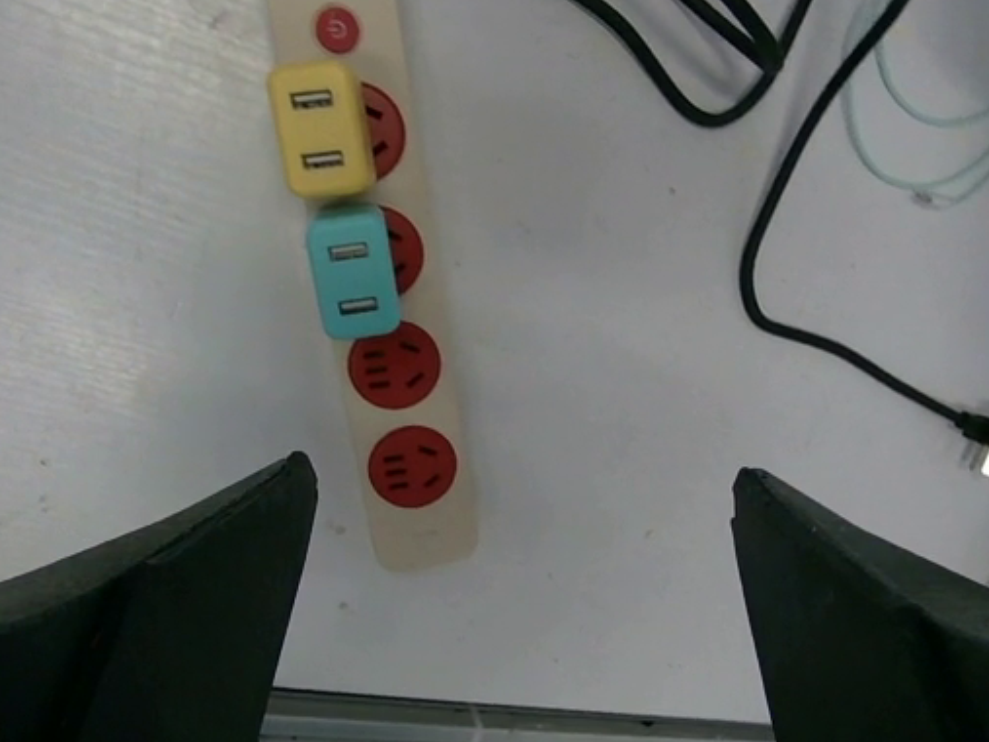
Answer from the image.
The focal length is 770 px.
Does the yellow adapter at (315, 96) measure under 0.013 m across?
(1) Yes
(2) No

(2)

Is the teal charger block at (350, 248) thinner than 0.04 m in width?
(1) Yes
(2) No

(1)

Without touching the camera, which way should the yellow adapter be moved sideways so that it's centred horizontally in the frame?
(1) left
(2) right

(2)

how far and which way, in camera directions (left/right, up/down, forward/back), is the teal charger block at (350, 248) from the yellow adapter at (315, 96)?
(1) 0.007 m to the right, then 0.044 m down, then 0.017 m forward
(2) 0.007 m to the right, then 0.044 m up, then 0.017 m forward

(1)

